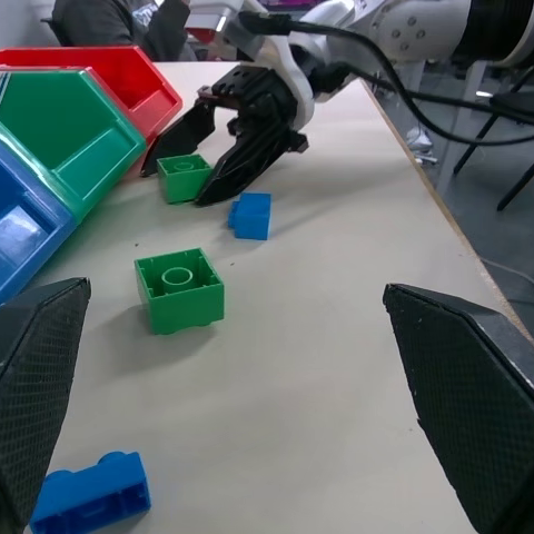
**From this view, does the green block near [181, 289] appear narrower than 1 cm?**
no

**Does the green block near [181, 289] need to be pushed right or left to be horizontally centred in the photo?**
right

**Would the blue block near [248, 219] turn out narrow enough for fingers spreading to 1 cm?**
no

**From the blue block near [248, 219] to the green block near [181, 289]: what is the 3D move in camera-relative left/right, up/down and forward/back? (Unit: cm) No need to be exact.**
left by 3 cm, down by 4 cm, back by 7 cm

